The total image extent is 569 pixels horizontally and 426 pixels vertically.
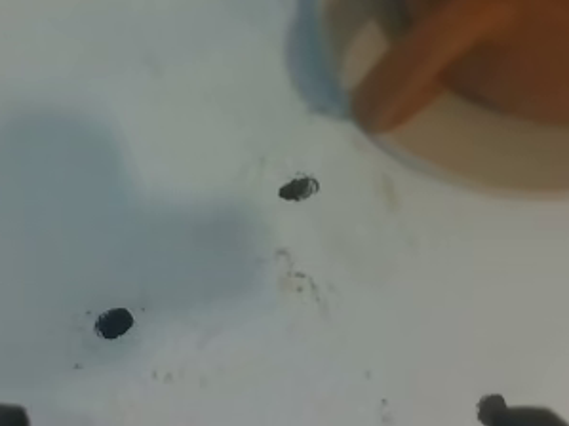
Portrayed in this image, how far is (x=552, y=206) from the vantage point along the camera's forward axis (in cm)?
28.8

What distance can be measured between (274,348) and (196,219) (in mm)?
36

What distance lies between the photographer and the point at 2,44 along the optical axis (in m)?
0.29

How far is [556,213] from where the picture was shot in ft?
0.94

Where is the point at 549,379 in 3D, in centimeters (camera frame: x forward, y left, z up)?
(27.4, -6.1, -3.8)

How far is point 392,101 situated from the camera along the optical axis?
25.8 centimetres

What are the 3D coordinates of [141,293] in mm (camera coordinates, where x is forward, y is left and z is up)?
(271, 33, -19)

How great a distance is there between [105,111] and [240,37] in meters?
0.04

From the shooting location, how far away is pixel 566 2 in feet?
0.81

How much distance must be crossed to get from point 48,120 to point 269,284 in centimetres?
6.8

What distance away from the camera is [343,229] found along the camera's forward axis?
0.913 feet

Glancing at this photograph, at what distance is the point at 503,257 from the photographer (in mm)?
281

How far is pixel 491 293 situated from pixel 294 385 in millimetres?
52

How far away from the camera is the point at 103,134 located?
0.929 feet

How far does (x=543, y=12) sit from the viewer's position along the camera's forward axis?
9.73 inches

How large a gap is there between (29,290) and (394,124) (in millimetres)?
94

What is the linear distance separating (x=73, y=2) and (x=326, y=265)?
3.67 inches

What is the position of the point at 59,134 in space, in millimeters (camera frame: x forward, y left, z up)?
(283, 55, 19)
